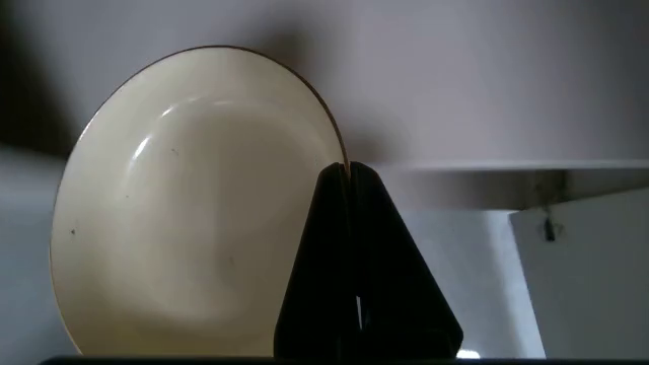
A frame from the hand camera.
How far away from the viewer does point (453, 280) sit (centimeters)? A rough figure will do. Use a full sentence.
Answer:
The range from the camera to point (453, 280) is 57 cm.
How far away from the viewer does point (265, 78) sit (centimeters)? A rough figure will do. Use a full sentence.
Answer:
The range from the camera to point (265, 78) is 17 cm.
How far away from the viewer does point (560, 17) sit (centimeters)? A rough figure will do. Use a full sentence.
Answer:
The range from the camera to point (560, 17) is 23 cm.
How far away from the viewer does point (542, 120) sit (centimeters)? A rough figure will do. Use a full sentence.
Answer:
The range from the camera to point (542, 120) is 22 cm.
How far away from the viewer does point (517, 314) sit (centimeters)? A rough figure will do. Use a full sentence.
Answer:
The range from the camera to point (517, 314) is 53 cm.
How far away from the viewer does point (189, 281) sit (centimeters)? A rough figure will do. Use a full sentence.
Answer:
The range from the camera to point (189, 281) is 19 cm.
